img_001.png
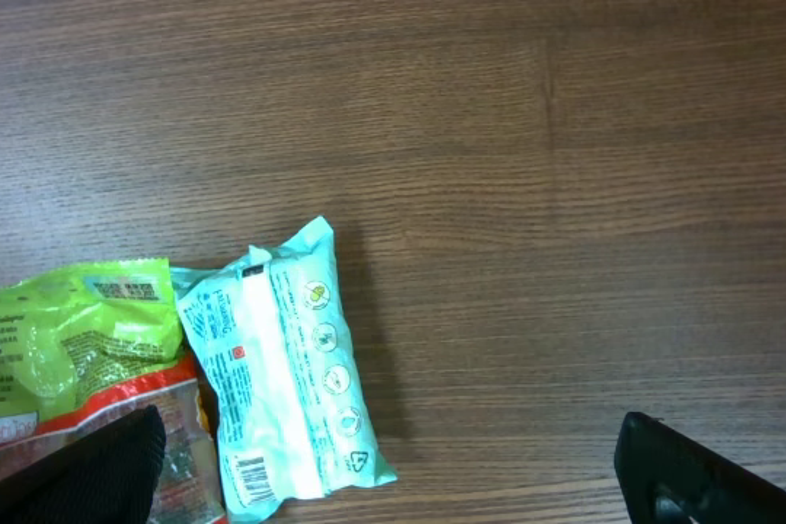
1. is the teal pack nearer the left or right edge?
left
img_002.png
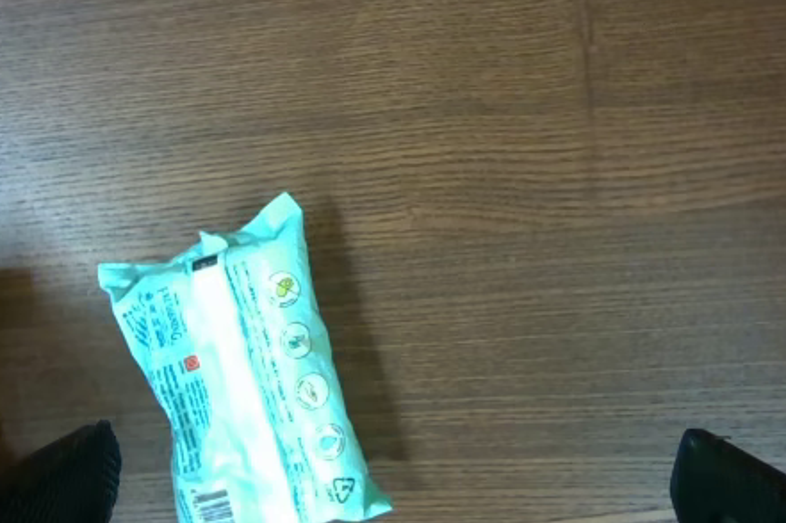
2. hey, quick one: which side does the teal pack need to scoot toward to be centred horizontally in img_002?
right
